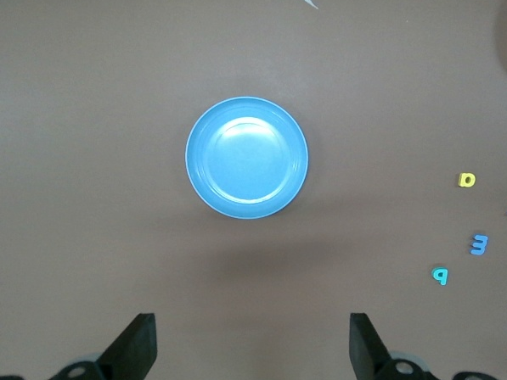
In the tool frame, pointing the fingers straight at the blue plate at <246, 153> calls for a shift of 36 mm left and 99 mm up.
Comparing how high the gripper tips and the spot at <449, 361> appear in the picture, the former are higher.
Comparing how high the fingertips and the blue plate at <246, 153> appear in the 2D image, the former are lower.
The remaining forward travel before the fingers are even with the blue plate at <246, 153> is 394 mm.
